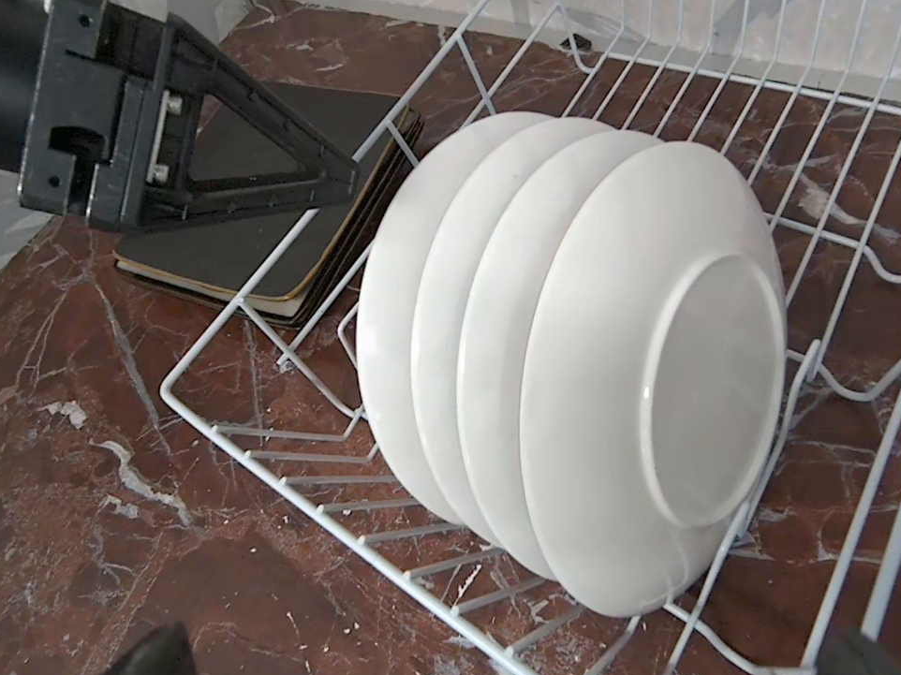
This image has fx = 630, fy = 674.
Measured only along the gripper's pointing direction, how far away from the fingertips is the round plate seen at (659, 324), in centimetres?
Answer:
15.0 centimetres forward.
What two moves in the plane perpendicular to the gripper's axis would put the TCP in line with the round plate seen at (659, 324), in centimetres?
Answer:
To line the gripper up with the round plate seen at (659, 324) in its own frame, it should move 6.6 centimetres to the right and 3.1 centimetres down.
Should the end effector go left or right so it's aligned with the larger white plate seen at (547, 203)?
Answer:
Right, that's it.
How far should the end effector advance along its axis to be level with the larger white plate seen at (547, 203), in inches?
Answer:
That'd be 6.9 inches.
